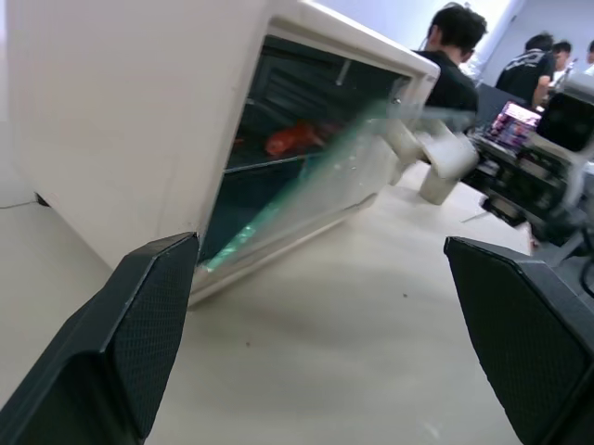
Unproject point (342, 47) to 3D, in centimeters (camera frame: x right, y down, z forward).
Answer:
(2.4, -9.4, 19.5)

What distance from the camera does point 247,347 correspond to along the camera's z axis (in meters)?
0.229

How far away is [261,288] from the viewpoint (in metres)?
0.277

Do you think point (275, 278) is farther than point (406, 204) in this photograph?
No

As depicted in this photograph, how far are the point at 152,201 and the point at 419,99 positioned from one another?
0.262 meters

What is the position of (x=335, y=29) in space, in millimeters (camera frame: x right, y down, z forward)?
(18, -94, 175)

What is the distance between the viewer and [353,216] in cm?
42.2

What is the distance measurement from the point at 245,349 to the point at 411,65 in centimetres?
24.1

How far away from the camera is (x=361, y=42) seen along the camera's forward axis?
0.669 ft

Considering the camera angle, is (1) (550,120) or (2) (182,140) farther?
(1) (550,120)

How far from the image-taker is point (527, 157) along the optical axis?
0.908 ft

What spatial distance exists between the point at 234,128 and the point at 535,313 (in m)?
0.121

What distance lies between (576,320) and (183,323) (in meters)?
0.079

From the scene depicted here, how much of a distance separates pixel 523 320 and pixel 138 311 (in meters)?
0.071

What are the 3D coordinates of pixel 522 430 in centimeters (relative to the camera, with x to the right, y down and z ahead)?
(4.3, 3.9, 6.8)

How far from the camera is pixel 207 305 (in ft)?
0.802

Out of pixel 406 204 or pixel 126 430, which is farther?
pixel 406 204

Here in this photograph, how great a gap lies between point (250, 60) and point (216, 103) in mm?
21

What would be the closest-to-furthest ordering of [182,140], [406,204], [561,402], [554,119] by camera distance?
[561,402] → [182,140] → [554,119] → [406,204]

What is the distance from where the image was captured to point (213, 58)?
140mm

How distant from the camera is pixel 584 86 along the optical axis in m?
0.253

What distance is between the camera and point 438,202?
55.5cm

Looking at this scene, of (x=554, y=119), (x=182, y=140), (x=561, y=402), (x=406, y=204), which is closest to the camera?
(x=561, y=402)
